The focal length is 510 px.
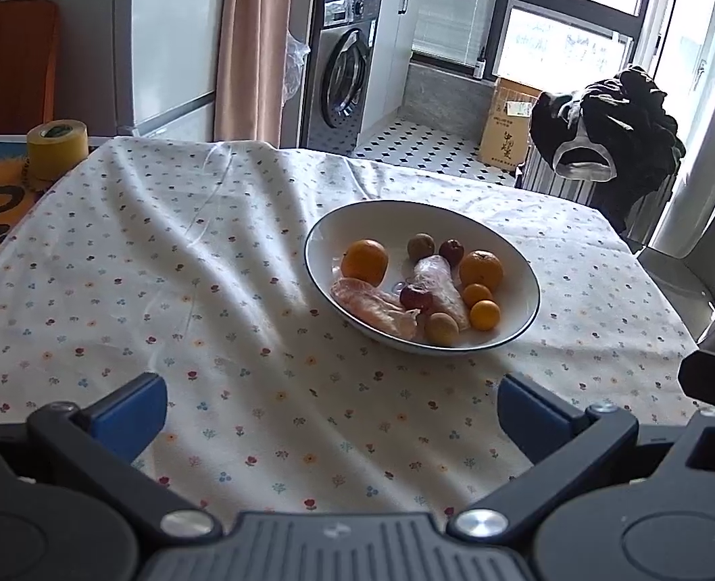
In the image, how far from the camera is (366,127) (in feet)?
8.123

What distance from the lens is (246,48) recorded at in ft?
3.999

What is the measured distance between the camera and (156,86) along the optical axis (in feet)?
3.380

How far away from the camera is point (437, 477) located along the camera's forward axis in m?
0.309

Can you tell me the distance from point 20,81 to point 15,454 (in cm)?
114.8

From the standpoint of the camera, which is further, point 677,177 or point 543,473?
point 677,177

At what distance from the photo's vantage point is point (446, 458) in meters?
0.322

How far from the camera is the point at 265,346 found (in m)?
0.365

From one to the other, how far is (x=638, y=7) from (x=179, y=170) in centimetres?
270.6

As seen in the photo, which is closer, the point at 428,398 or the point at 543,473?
the point at 543,473

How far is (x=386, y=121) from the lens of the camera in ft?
8.991

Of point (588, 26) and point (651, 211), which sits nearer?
point (651, 211)

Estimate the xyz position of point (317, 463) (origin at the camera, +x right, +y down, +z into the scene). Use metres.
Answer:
(-0.025, 0.110, 0.305)

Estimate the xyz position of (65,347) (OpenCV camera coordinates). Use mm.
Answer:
(-217, 46, 329)

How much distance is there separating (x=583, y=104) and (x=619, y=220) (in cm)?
34.0

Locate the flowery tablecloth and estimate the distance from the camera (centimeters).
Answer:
(204, 280), 41.2 centimeters

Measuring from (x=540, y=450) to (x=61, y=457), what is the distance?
103 millimetres

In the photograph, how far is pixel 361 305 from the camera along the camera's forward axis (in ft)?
1.265
